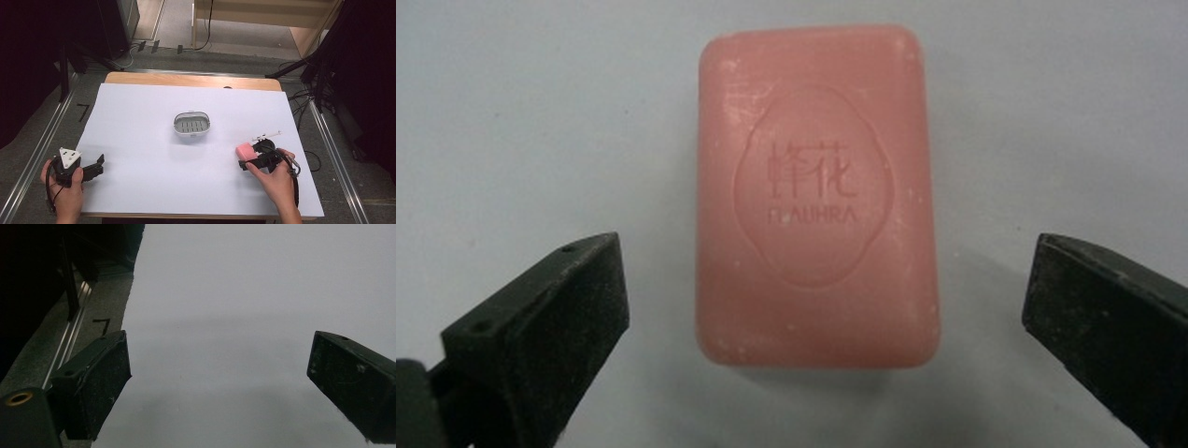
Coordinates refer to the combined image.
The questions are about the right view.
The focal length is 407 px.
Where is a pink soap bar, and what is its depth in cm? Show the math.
Pixel: (817, 196)
Edge pixels: (818, 28), (818, 364)
Span in the image = 364 − 28 = 336 px
Physical span ≈ 7.2 cm
Depth = focal length × physical span / span in the image = 407 × 7.2 / 336 = 8.7 cm
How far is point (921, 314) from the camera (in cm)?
8.1
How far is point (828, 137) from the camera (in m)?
0.085
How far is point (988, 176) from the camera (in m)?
0.110
